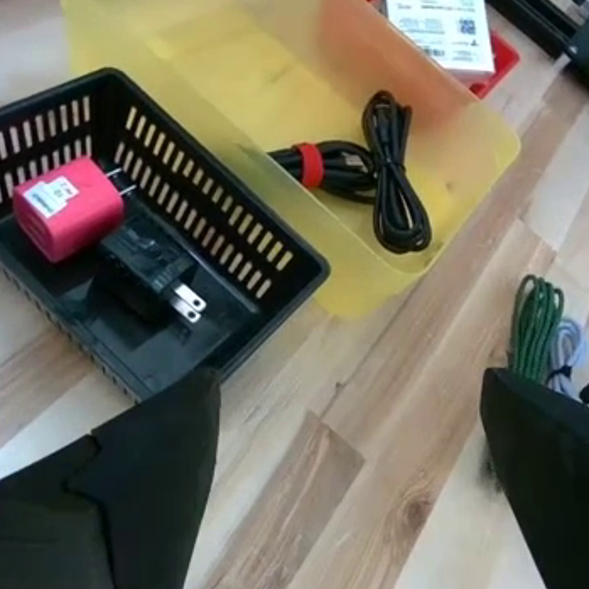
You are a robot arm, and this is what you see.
- Is the black basket at (93,118) more than 21cm in width? Yes or no?
- No.
- Which of the black basket at (93,118) and the translucent yellow bin at (262,64) is the camera farther from?
- The translucent yellow bin.
- What's the camera depth reading for the black plug at (145,267) (cm)?
- 25.5cm.
